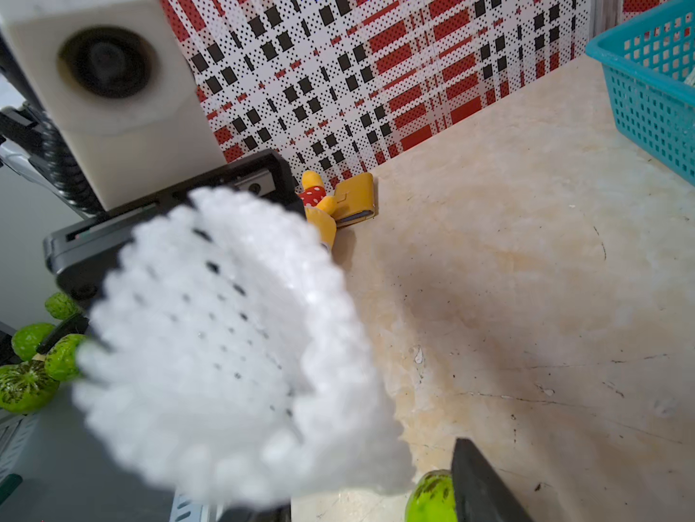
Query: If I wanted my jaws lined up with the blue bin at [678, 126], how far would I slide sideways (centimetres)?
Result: 30.0 centimetres to the right
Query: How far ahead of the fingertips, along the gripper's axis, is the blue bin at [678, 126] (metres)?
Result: about 0.279 metres
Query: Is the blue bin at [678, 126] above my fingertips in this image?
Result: yes
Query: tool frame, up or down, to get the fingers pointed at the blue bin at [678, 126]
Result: up
